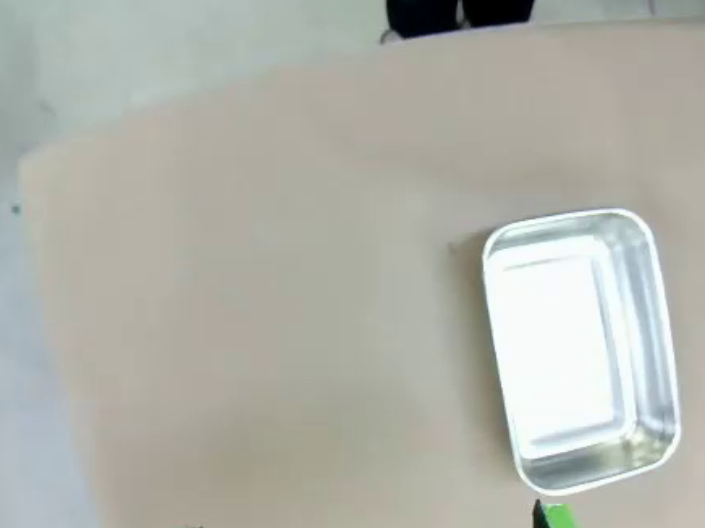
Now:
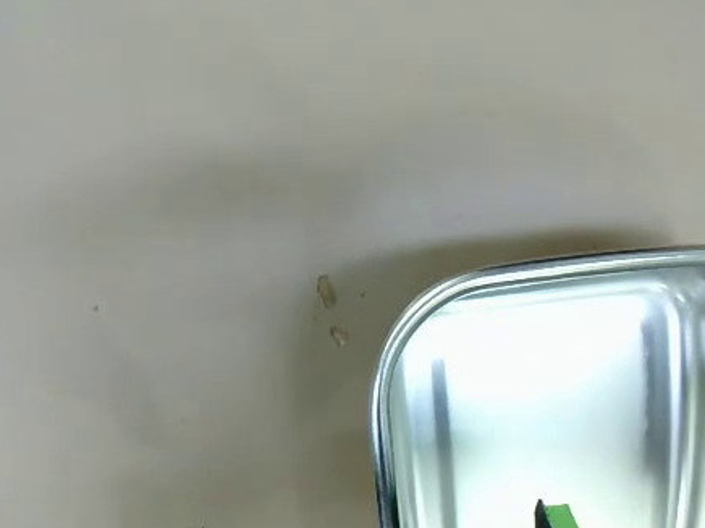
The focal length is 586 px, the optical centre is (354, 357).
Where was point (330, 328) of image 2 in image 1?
[454, 269]
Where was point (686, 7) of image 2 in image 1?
[593, 117]
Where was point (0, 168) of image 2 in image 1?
[302, 206]
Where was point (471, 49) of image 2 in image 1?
[499, 153]
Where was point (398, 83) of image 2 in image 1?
[471, 170]
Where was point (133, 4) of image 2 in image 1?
[357, 137]
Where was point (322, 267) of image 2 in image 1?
[449, 245]
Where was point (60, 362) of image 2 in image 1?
[337, 290]
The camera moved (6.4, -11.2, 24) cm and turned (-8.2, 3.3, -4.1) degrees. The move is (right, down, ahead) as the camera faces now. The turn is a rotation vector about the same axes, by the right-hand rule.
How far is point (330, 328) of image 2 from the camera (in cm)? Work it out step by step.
Same point in image 1: (454, 269)
Lens distortion: small
Corrected for the turn = (454, 269) rotated by (8.2, -3.3, 4.1) degrees = (431, 188)
Disparity in y = 188 - 328 = -140 px
Pixels from centre = 188 - 357 = -169 px
Depth = (focal length × move down - pixels from centre × move ahead) / disparity = (586 × (-11.2) - (-169) × 24) / (-140) = (-6563.2 - (-4056)) / (-140) = -2507.2 / (-140) = 17.9 cm
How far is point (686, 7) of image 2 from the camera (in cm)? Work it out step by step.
Same point in image 1: (593, 117)
Lens distortion: too large to triangulate
Estimated depth ≈ 16.6 cm
